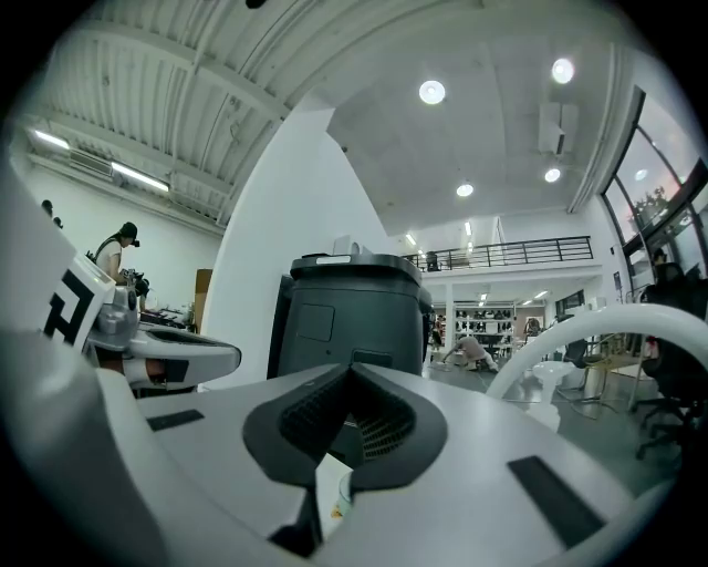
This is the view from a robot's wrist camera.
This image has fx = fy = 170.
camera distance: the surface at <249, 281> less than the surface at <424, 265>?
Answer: yes
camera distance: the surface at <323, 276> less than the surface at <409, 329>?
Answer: no
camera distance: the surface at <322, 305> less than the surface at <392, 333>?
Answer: no
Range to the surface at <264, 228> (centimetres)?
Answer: 59.1 cm
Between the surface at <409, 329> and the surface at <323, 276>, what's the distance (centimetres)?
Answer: 34.8 cm
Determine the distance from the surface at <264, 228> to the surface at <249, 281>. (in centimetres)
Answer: 21.4 cm
